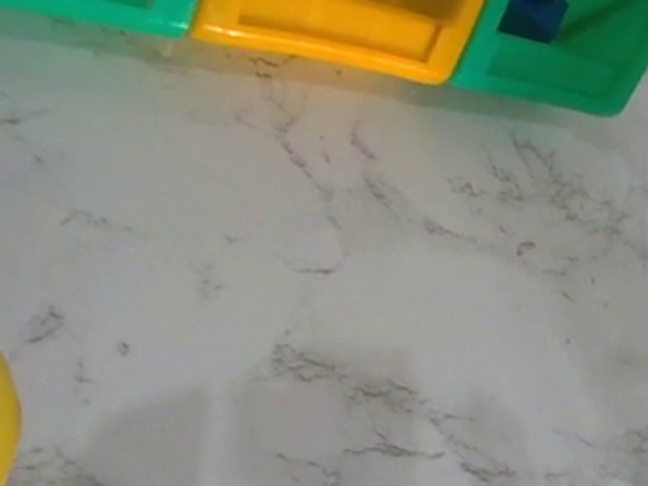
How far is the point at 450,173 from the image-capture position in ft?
1.180

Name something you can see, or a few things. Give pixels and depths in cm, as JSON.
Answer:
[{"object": "orange-yellow bin", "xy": [352, 37], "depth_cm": 29.8}, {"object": "bare marble table", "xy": [352, 279], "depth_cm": 31.8}]

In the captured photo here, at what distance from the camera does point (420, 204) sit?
346mm

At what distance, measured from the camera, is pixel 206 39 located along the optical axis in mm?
278

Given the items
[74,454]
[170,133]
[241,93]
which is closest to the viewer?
[74,454]

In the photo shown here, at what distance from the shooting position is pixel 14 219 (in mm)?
257

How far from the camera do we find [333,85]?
1.105ft

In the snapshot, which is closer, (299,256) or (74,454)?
(74,454)

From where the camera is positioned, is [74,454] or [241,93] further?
[241,93]

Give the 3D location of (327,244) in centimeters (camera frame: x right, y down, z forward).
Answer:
(0.2, 0.0, 31.6)

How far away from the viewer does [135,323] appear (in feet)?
0.884

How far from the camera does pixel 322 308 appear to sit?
12.09 inches

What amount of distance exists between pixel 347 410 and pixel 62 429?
105mm

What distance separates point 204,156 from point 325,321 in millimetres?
81

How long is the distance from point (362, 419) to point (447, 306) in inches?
2.62

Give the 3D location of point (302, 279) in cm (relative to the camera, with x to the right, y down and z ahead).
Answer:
(-0.8, 1.4, 30.6)

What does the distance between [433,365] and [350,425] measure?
48 millimetres

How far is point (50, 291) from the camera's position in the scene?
10.16 inches
